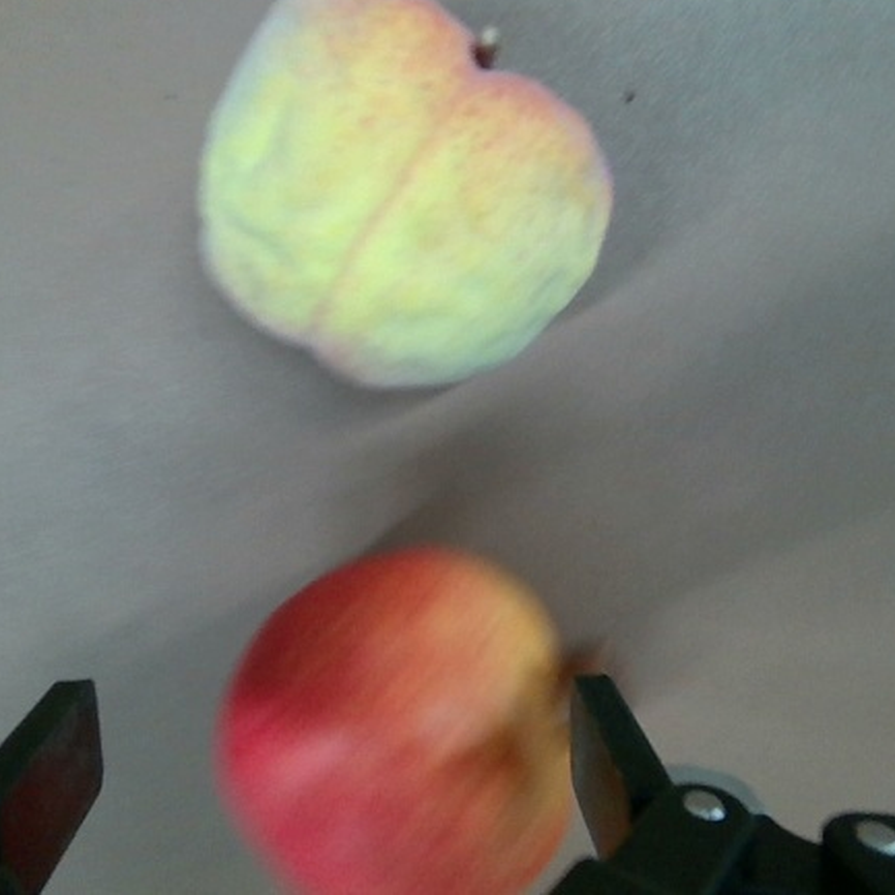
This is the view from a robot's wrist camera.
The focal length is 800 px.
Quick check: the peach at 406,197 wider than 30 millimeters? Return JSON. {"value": true}
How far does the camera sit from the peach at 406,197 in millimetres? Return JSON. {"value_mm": 124}
